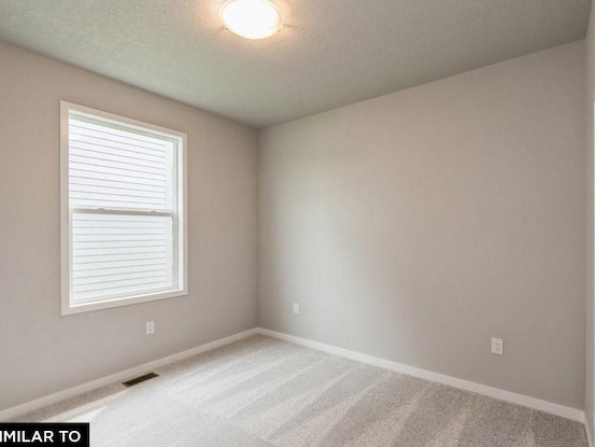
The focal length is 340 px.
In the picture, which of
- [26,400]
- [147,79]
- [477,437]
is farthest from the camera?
[147,79]

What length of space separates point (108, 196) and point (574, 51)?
3.65 meters

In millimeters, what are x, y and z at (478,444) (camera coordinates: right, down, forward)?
(1073, 1307, 2014)

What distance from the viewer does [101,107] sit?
2883mm

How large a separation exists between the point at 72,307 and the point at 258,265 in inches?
79.8

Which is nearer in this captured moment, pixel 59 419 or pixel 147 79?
pixel 59 419

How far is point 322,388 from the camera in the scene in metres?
2.77

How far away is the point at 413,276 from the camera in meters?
2.97

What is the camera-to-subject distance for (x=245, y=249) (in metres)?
4.15

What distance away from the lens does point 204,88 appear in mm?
3083

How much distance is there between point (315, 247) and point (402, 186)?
3.79 feet

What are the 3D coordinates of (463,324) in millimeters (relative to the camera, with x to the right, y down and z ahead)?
(1320, 804, 2702)

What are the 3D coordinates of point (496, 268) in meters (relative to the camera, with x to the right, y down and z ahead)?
(1.50, 0.34, 2.55)

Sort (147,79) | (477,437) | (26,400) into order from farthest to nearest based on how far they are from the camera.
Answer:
(147,79), (26,400), (477,437)

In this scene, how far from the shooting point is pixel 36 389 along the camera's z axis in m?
2.51

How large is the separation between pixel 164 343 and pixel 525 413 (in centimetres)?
301

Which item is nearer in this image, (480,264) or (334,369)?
(480,264)

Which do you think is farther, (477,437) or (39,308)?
(39,308)

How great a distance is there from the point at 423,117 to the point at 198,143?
2.22m

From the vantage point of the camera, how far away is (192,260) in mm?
3547

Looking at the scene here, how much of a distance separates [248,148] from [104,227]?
184 cm

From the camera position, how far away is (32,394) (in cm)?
249

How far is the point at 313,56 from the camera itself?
2.50 m
